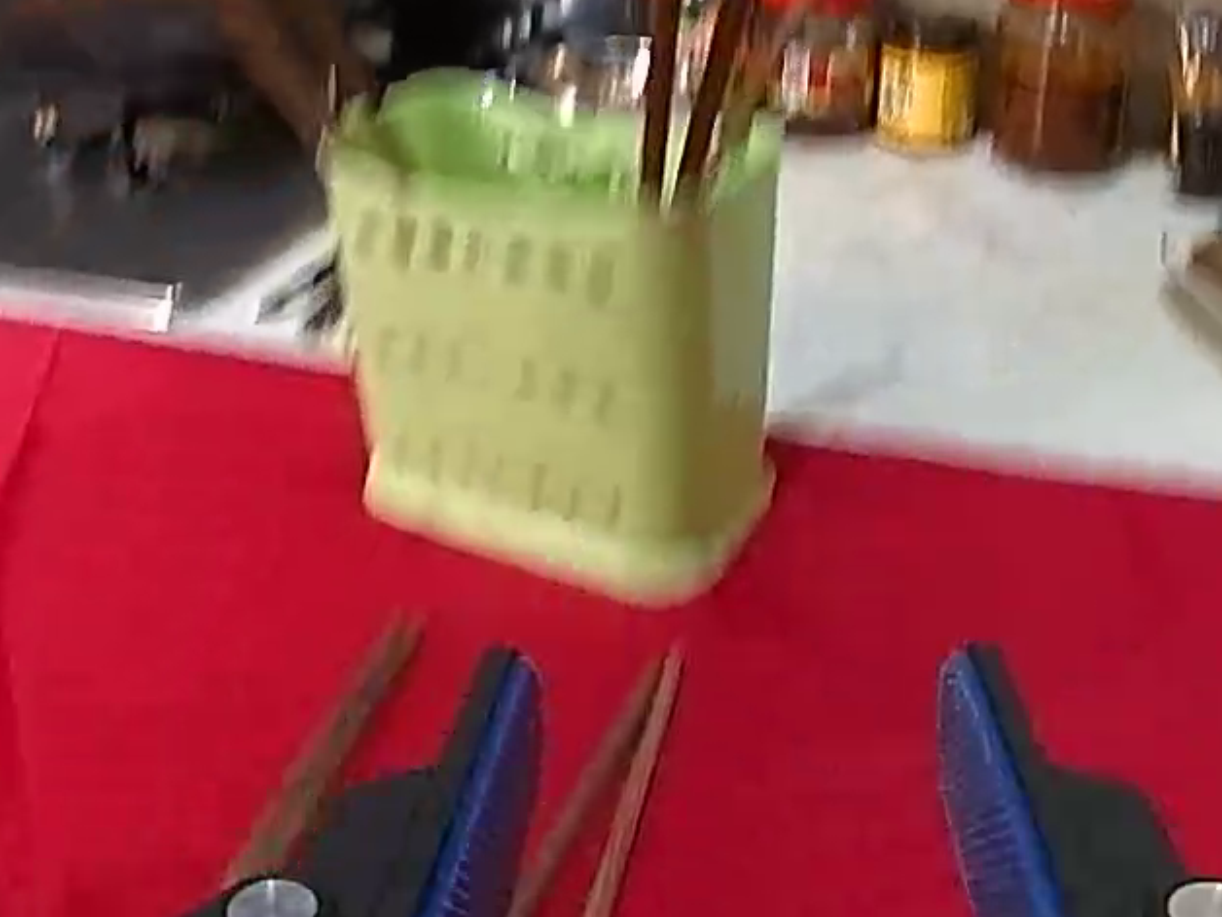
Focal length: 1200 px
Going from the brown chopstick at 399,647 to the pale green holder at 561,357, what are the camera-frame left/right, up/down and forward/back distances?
Right 51 mm, up 89 mm, forward 3 mm
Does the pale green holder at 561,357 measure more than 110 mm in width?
Yes
